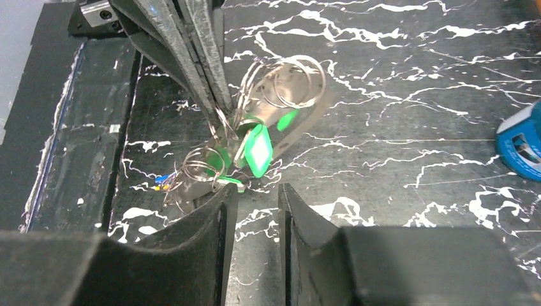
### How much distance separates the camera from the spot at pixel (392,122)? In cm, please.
25.9 centimetres

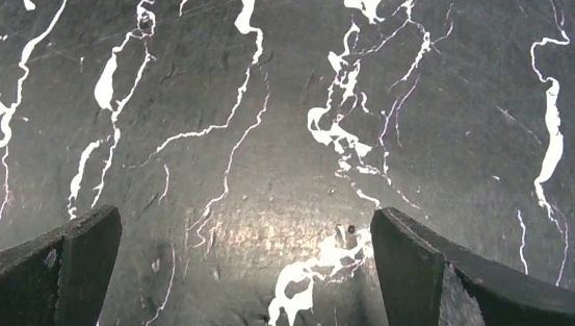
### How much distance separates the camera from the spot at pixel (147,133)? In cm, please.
19.7 centimetres

